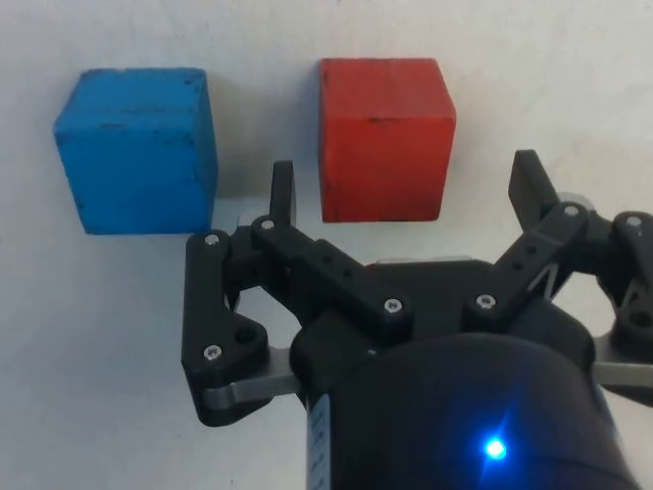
(1) I need the red cube at <386, 137> at the blue cube at <137, 150>. Do I move it left or right in the picture?
A: right
B: left
Solution: B: left
(2) Is the red cube at <386, 137> too wide for gripper fingers that max out at 2.6 in?
A: Yes
B: No
Solution: B: No
